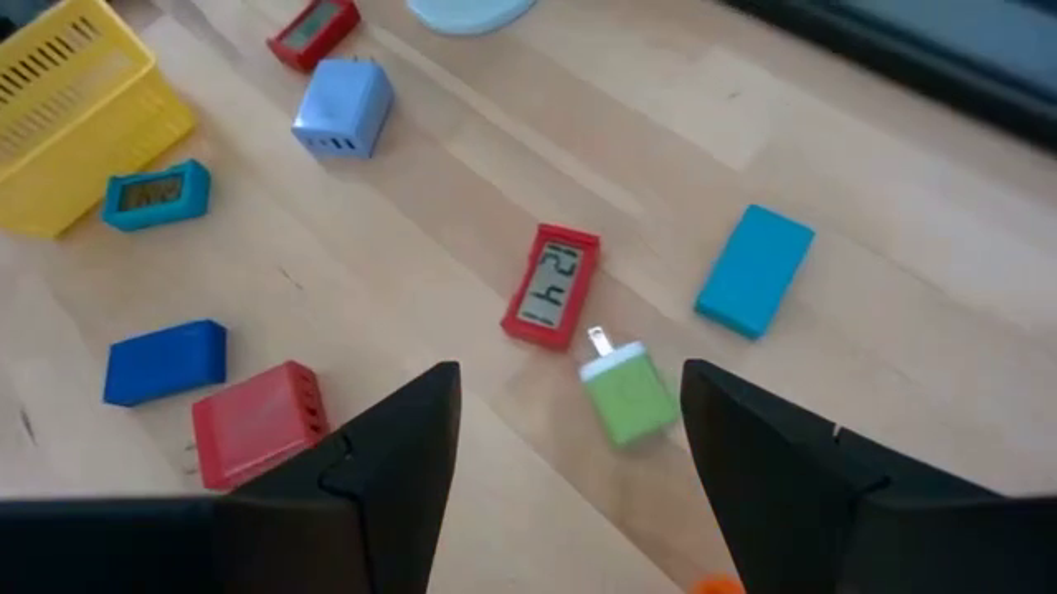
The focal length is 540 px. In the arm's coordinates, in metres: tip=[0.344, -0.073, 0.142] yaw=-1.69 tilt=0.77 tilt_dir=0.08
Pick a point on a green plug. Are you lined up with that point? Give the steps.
Green plug: at (618, 377)
Spot straight below the gripper: (613, 461)
Gap right in the picture ≈ 0.006 m
Gap up in the picture ≈ 0.033 m
Picture right, in the arm's axes = (cos(yaw), sin(yaw)) = (cos(-1.69), sin(-1.69)) = (-0.119, -0.993)
Picture up, in the arm's axes = (-sin(yaw), cos(yaw)) = (0.993, -0.119)
Move = gap right * picture right + gap up * picture up = 0.006 * (-0.119, -0.993) + 0.033 * (0.993, -0.119) = (0.032, -0.010) m
New position = tip + move = (0.344, -0.073) + (0.032, -0.010) = (0.376, -0.083) m
Length of the move = sqrt(0.032^2 + (-0.010)^2) = 0.034 m
Lined up (within 0.02 m)? 0.034 >= 0.02, so no
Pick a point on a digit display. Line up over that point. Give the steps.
Digit display: at (545, 302)
Spot straight below the gripper: (613, 461)
Gap right in the picture ≈ -0.029 m
Gap up in the picture ≈ 0.077 m
Picture right, in the arm's axes = (cos(yaw), sin(yaw)) = (cos(-1.69), sin(-1.69)) = (-0.119, -0.993)
Picture up, in the arm's axes = (-sin(yaw), cos(yaw)) = (0.993, -0.119)
Move = gap right * picture right + gap up * picture up = -0.029 * (-0.119, -0.993) + 0.077 * (0.993, -0.119) = (0.080, 0.020) m
New position = tip + move = (0.344, -0.073) + (0.080, 0.020) = (0.424, -0.053) m
Length of the move = sqrt(0.080^2 + 0.020^2) = 0.082 m
Already lined up (within 0.02 m)? 0.082 >= 0.02, so no
